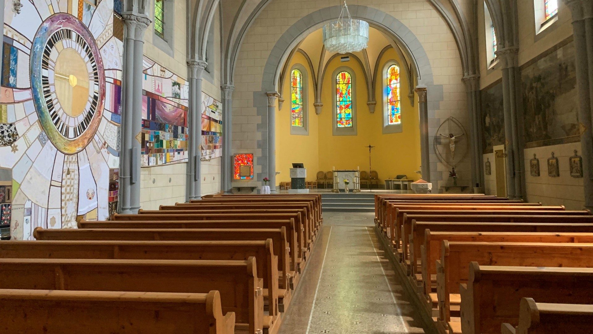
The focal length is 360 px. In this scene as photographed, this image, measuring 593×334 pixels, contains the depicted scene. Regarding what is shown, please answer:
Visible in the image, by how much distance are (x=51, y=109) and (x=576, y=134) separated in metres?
9.65

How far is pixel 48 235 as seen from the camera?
3621mm

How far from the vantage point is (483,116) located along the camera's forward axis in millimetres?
12734

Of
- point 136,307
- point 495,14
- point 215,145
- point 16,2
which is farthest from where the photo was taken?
point 215,145

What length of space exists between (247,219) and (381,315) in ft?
6.70

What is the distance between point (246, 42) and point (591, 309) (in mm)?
14742

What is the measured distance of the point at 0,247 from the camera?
2957 millimetres

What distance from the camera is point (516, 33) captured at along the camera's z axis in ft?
33.3

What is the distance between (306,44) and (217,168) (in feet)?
29.6

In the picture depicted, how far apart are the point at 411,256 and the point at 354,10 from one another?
12.4 meters

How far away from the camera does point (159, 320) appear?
4.91 feet

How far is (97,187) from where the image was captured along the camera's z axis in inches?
260

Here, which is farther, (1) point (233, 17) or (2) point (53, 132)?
(1) point (233, 17)

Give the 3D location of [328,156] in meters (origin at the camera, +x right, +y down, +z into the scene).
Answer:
(1.79, -0.62, 20.30)

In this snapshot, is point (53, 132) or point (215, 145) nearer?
point (53, 132)

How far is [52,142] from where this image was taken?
5.39 metres

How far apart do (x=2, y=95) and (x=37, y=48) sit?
0.95 m

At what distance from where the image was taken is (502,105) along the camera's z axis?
1109 cm

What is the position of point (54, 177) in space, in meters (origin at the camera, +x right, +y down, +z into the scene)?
(-3.67, 0.16, 5.46)

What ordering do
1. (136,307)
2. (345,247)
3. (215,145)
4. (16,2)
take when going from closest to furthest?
(136,307) → (16,2) → (345,247) → (215,145)

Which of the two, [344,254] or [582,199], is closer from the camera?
[344,254]

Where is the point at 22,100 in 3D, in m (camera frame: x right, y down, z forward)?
(-3.64, -0.88, 4.77)

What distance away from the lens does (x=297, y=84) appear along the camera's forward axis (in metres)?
19.7
